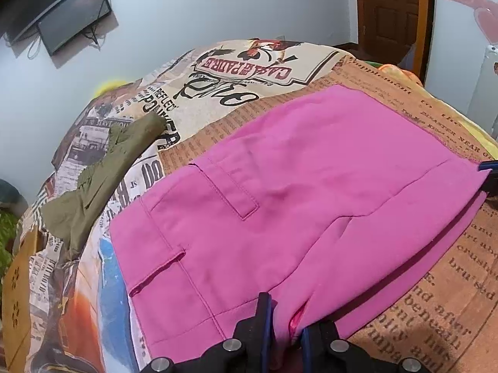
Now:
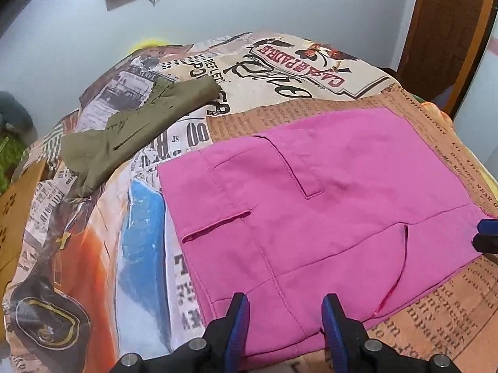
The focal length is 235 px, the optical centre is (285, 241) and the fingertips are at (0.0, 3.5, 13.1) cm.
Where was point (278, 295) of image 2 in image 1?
[218, 334]
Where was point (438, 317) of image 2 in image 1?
[411, 333]
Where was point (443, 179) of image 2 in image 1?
[413, 144]
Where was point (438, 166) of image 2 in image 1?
[407, 130]
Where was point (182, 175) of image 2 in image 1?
[127, 227]
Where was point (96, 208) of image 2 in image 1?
[79, 272]
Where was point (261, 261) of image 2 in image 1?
[199, 302]
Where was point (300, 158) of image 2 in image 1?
[230, 176]
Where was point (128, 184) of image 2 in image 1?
[98, 243]
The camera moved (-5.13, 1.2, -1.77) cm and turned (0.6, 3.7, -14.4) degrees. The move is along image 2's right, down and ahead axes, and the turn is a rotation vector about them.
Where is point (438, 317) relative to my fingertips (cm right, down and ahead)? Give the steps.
In image 1: (411, 333)
Lens distortion: too large to triangulate
Depth ≈ 11.6 cm
Right of the camera ≈ 9.3 cm
Down from the camera ≈ 4.6 cm
Offset = (right, down, depth) − fingertips = (9.3, 4.6, 11.6) − (0.0, 3.5, 13.1) = (9.3, 1.1, -1.5) cm
Between the fingers? no
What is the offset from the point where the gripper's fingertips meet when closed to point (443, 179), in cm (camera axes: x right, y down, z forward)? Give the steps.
In image 1: (413, 144)
Lens distortion: too large to triangulate
Depth ≈ 22.1 cm
Right of the camera ≈ 18.3 cm
Down from the camera ≈ -7.2 cm
Offset = (right, down, depth) − fingertips = (18.3, -7.2, 22.1) − (0.0, 3.5, 13.1) = (18.3, -10.7, 9.0) cm
Between the fingers? no
